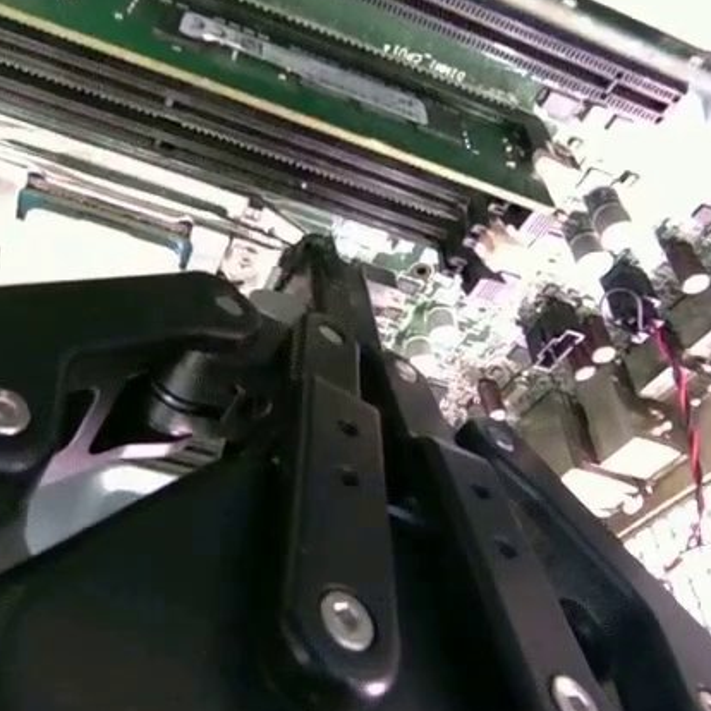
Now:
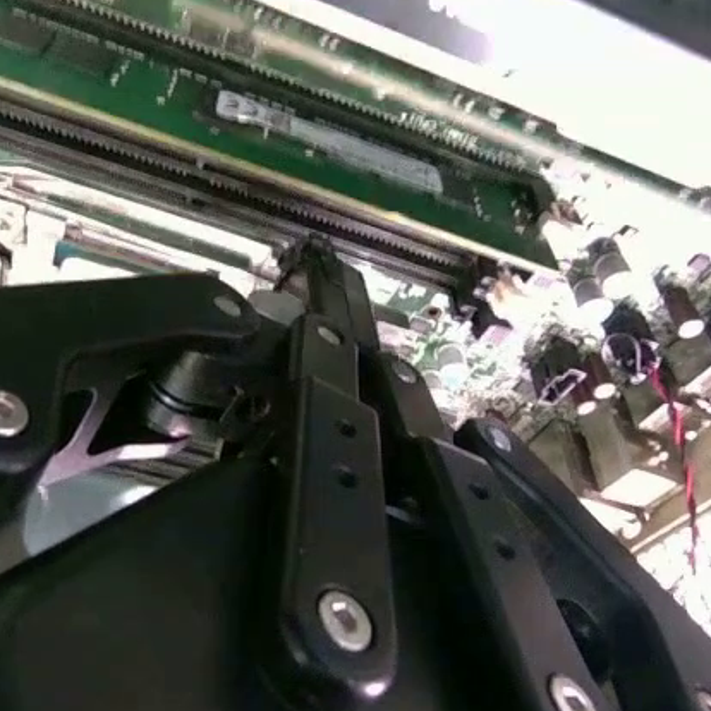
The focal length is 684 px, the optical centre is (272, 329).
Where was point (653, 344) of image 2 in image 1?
[656, 301]
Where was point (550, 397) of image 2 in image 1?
[546, 362]
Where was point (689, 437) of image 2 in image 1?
[694, 403]
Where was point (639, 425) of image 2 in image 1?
[641, 392]
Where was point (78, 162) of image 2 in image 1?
[39, 101]
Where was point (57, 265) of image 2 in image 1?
[21, 218]
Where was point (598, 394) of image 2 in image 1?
[597, 358]
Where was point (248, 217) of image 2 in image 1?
[221, 161]
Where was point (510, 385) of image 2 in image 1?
[504, 352]
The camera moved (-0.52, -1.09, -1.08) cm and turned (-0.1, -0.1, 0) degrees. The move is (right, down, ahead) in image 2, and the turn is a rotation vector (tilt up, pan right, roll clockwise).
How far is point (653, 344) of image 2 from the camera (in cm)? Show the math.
Match in image 1: (656, 301)
Lens distortion: small
With the camera's turn undone = (656, 301) rotated by (0.1, 0.1, 0) degrees = (658, 300)
Disparity in y = 300 - 344 = -44 px
Pixels from centre = 300 - 329 = -29 px
Depth = (focal length · move down - pixels from centre · move ahead) / disparity = (684 · (-1.09) - (-29) · (-1.08)) / (-44) = (-745.56 - 31.32) / (-44) = -776.88 / (-44) = 17.7 cm
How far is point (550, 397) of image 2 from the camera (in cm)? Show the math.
Match in image 1: (546, 362)
Lens distortion: small
With the camera's turn undone = (546, 362) rotated by (0.1, 0.1, 0) degrees = (547, 361)
Disparity in y = 361 - 397 = -36 px
Pixels from centre = 361 - 329 = 32 px
Depth = (focal length · move down - pixels from centre · move ahead) / disparity = (684 · (-1.09) - 32 · (-1.08)) / (-36) = (-745.56 - (-34.56)) / (-36) = -711 / (-36) = 19.8 cm
